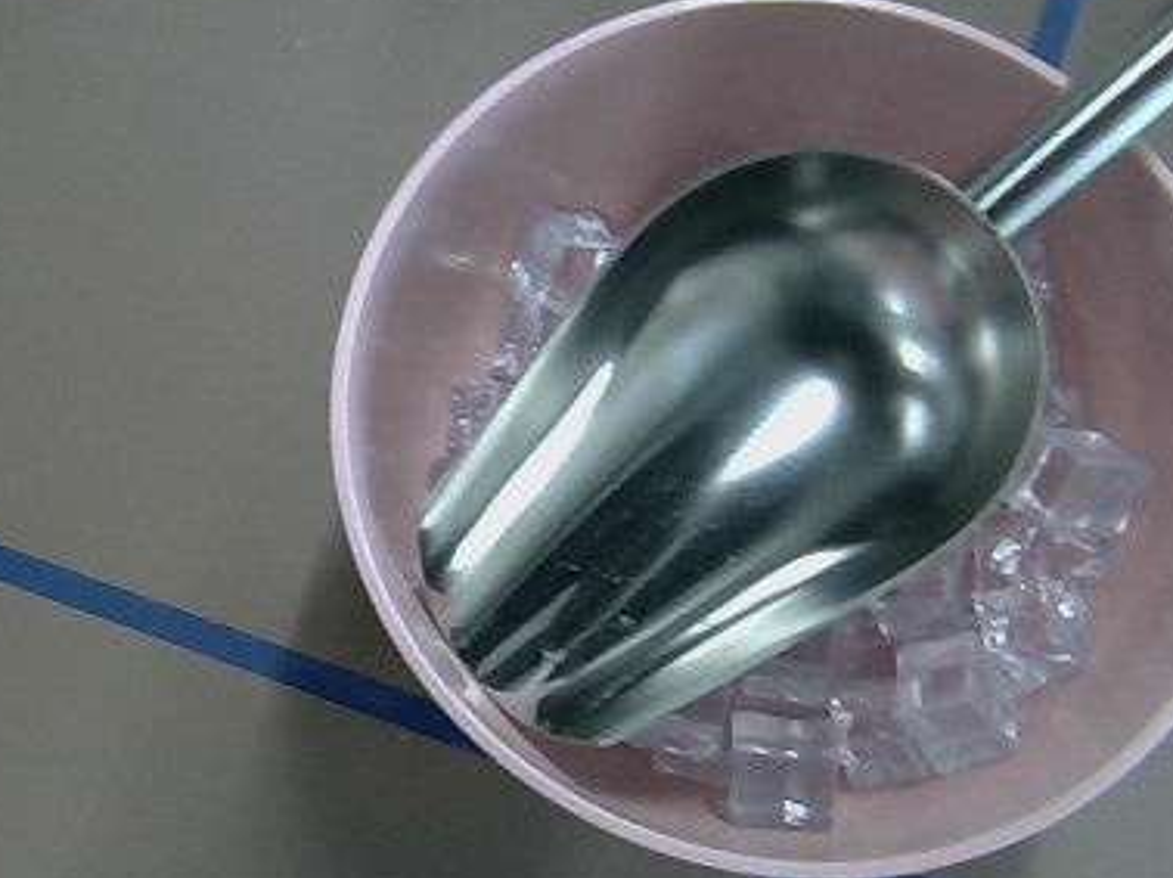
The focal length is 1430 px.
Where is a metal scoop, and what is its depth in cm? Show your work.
Pixel: (789, 395)
Edges: (805, 149), (1017, 459)
Span in the image = √((1017 − 805)² + (459 − 149)²) = 376 px
Real span ≈ 8.3 cm
Distance = focal length × real span / span in the image = 1430 × 8.3 / 376 = 31.6 cm
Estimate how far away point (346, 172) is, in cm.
43.1
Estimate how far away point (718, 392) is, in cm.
32.7
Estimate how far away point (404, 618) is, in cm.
31.4
